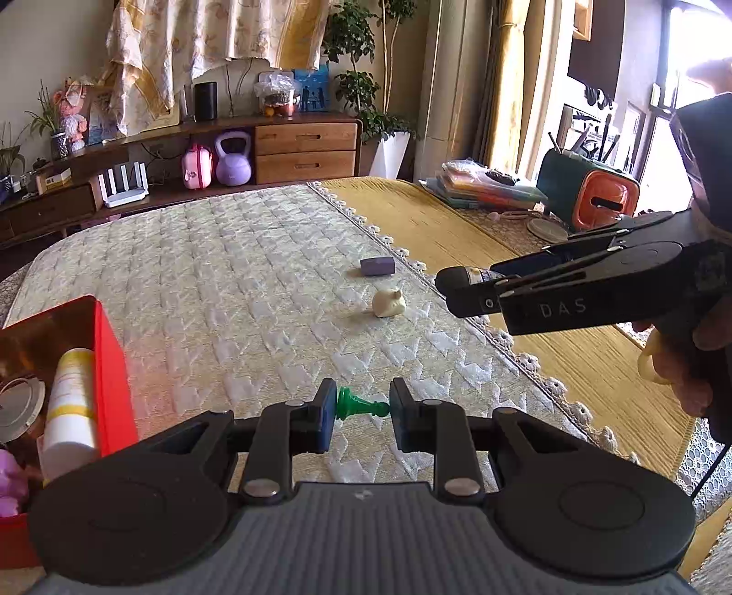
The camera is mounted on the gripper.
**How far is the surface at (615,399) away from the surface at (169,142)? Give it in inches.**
Roughly 79.8 inches.

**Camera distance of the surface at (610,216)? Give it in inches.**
Maybe 20.0 inches.

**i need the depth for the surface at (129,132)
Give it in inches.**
49.7 inches from the camera.

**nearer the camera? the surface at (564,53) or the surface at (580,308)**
The surface at (580,308), I think.

